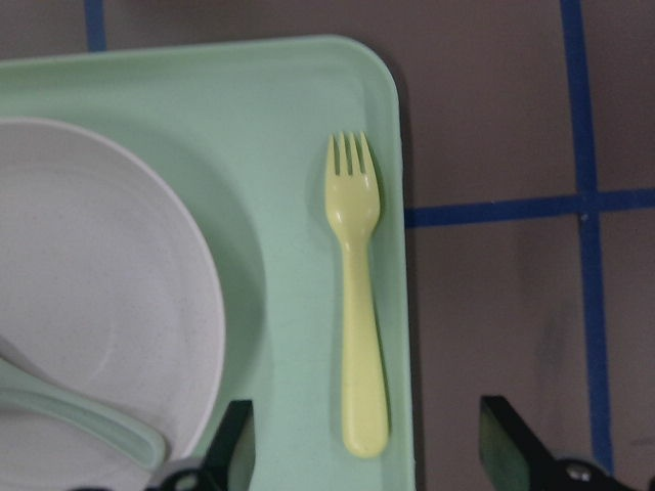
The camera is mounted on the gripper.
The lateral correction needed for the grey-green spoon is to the left.
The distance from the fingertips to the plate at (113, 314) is 142 millimeters.
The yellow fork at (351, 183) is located 112 millimeters from the end effector's fingertips.
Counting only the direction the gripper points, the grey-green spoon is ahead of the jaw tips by 68 millimeters.
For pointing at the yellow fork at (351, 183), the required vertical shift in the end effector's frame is up.
